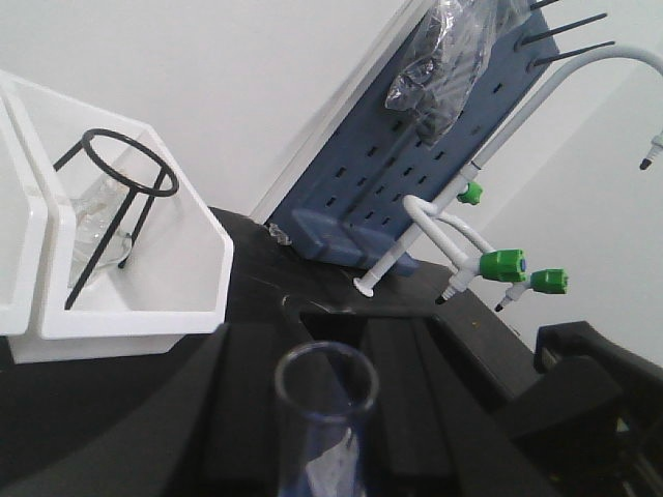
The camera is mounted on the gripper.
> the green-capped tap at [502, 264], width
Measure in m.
about 0.054 m
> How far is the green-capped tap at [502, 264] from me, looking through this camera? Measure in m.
about 0.630 m
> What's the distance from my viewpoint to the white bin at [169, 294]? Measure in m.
about 0.458 m
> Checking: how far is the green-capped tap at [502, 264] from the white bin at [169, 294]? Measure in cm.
about 40.0 cm
